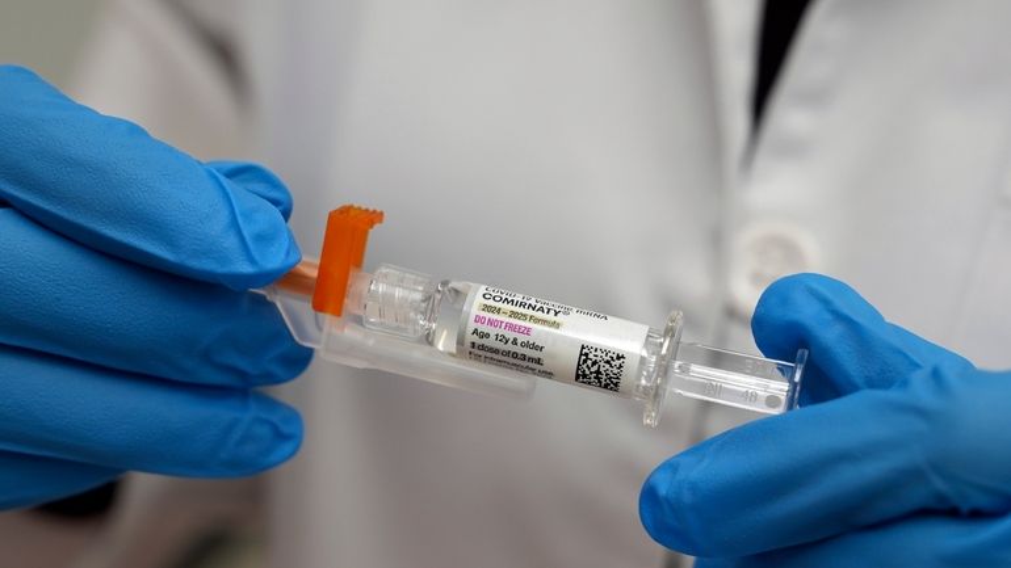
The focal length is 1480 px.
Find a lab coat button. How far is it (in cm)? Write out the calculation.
Position in the image: (767, 261)
Edges: (730, 297), (801, 228)
Apparent span = √((801 - 730)² + (297 - 228)²) = 99 px
Actual span ≈ 1.8 cm
Distance = focal length · actual span / apparent span = 1480 · 1.8 / 99 = 26.9 cm
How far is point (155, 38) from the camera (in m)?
0.34
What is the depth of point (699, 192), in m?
0.28
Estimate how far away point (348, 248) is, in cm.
25.3
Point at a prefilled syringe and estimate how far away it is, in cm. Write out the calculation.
Position in the image: (507, 336)
Edges: (271, 289), (795, 395)
Apparent span = √((795 - 271)² + (395 - 289)²) = 535 px
Actual span ≈ 9.1 cm
Distance = focal length · actual span / apparent span = 1480 · 9.1 / 535 = 25.2 cm
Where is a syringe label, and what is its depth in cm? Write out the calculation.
Position in the image: (552, 340)
Edges: (464, 320), (638, 360)
Apparent span = √((638 - 464)² + (360 - 320)²) = 179 px
Actual span ≈ 3.0 cm
Distance = focal length · actual span / apparent span = 1480 · 3.0 / 179 = 24.8 cm
